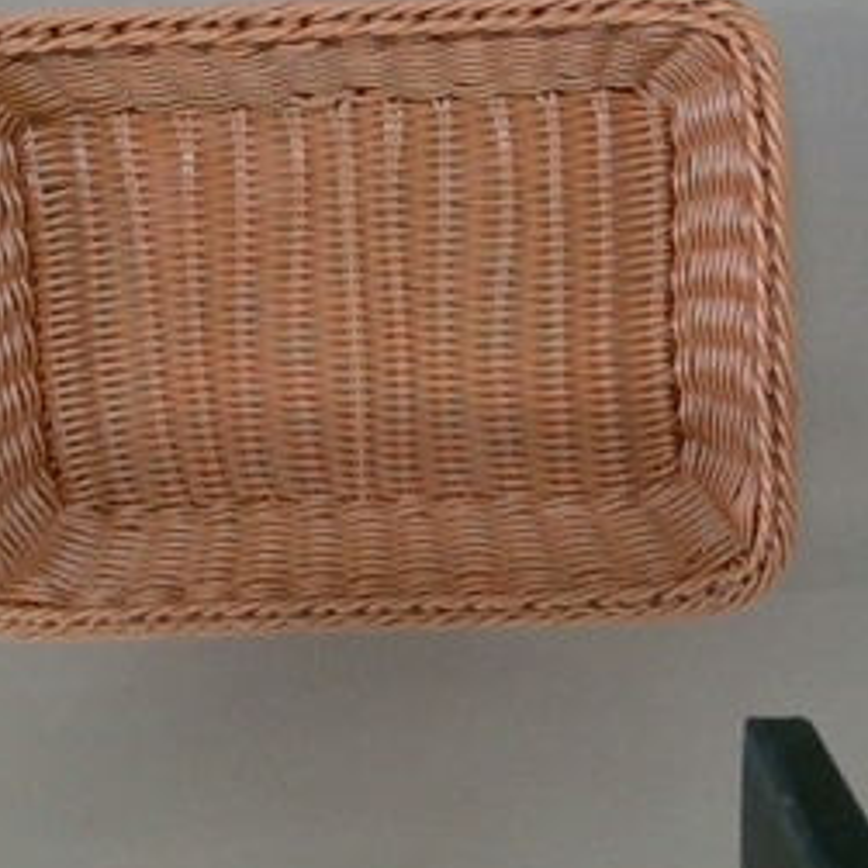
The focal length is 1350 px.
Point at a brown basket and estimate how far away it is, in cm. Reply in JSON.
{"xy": [312, 312], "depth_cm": 57.0}
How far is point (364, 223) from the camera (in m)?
0.566
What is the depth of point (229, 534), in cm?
56.7
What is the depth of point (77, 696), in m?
0.592
